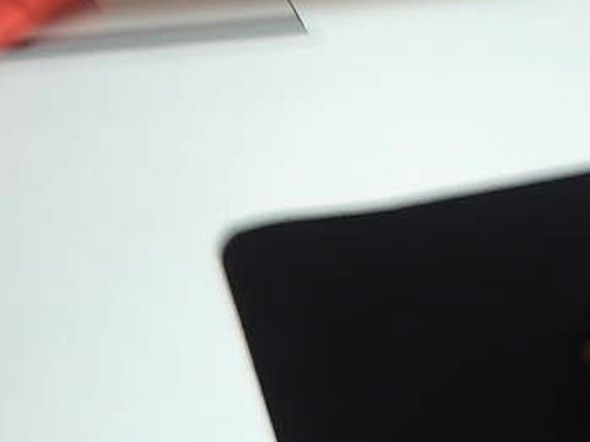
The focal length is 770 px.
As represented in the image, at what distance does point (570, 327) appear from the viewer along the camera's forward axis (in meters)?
0.394

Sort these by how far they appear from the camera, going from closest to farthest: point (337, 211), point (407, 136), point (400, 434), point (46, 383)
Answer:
point (400, 434) < point (46, 383) < point (337, 211) < point (407, 136)

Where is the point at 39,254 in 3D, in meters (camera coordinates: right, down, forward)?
(-0.135, 0.018, 0.439)

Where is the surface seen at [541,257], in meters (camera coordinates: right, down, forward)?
(0.142, 0.021, 0.432)

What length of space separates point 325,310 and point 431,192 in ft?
0.392

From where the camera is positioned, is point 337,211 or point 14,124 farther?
point 14,124

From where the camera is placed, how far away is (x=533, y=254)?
0.434m

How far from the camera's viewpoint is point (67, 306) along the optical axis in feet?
1.350

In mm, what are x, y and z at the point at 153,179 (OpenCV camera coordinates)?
(-84, -25, 484)

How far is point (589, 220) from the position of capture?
455mm

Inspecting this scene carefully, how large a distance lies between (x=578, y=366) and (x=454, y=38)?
0.327 metres

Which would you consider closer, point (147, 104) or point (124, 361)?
point (124, 361)

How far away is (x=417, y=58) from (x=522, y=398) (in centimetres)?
31.3

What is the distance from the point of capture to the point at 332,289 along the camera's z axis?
0.415m

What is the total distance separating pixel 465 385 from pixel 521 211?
0.138 m

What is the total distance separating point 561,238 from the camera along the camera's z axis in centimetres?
44.2

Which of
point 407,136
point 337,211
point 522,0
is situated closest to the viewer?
point 337,211

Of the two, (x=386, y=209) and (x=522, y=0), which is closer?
(x=386, y=209)

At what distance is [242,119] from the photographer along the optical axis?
0.529 metres

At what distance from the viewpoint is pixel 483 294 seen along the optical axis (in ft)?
1.348

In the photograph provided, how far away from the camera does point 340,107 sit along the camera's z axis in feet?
1.776
